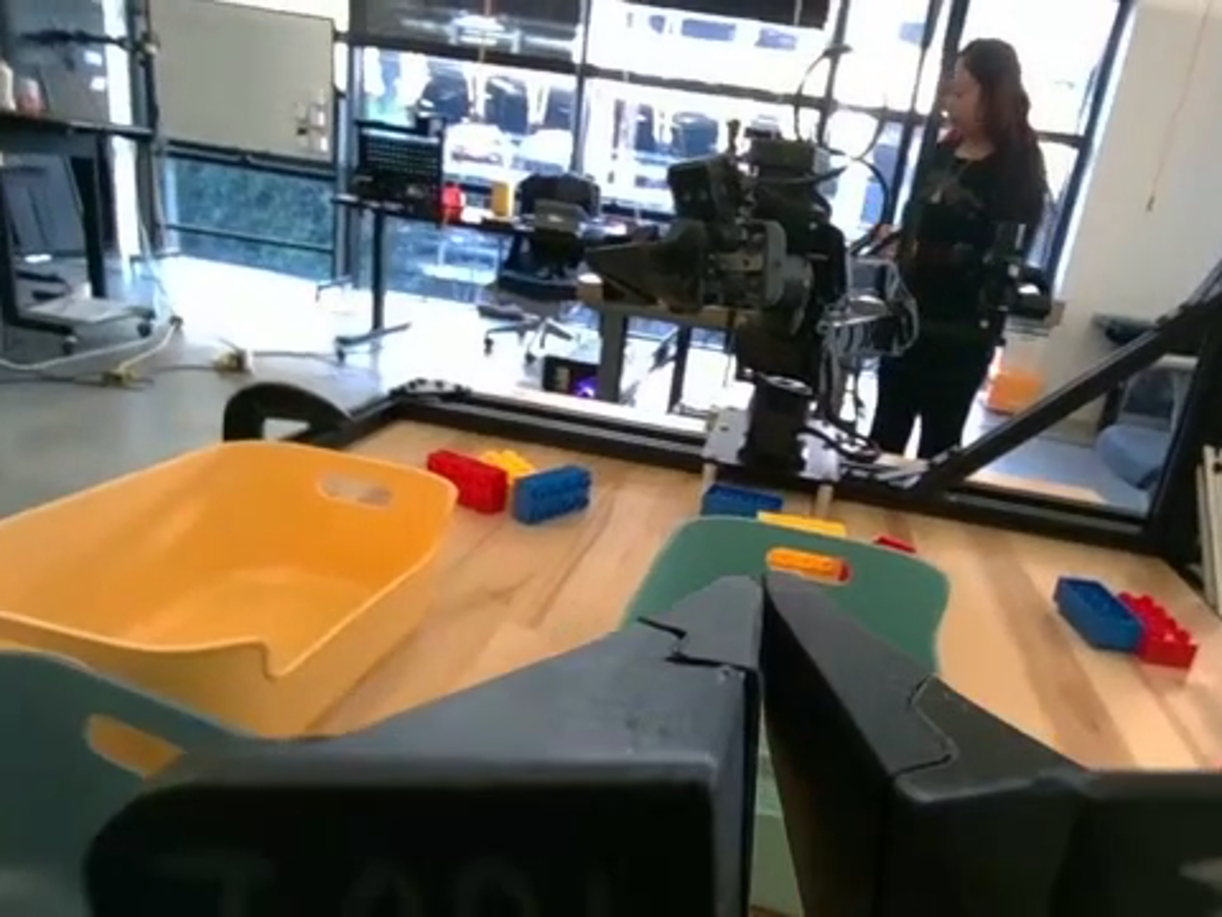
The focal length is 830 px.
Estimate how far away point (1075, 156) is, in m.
4.289
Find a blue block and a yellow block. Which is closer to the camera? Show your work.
Blue block: at (1093, 610), depth ≈ 57.0 cm
Yellow block: at (505, 459), depth ≈ 68.0 cm
Comparison: 57.0 < 68.0
Closer to the camera: blue block
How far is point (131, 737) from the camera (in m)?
0.282
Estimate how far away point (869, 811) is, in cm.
6.1
